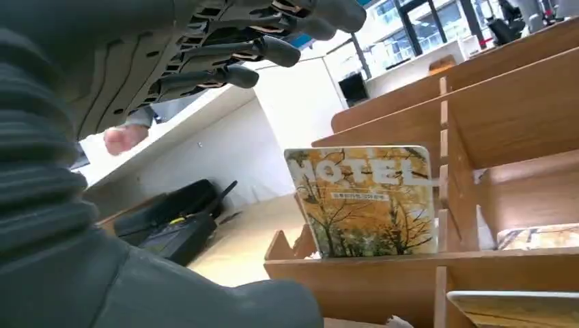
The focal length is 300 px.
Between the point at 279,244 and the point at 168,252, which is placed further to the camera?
the point at 168,252

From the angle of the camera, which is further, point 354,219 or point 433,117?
point 433,117

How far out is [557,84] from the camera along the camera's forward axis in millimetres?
153

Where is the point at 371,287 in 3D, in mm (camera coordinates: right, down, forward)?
(36, 56, 140)

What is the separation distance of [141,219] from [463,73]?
1.862ft

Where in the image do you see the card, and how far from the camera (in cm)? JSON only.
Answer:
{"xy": [367, 199], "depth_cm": 12.3}

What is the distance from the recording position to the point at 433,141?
0.188 meters

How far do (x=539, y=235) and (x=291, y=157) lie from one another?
129 mm

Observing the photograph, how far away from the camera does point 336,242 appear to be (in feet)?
0.466

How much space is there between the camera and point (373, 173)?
0.115 metres

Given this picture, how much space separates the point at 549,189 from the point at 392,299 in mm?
109

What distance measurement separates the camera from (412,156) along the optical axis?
0.105 m

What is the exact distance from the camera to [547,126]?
164 millimetres

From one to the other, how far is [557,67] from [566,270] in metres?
0.110

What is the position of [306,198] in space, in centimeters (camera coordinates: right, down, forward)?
(0.4, 1.3, 13.5)

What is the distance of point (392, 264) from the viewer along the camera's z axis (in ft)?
0.420

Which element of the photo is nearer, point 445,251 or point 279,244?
point 445,251

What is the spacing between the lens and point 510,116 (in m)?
0.168
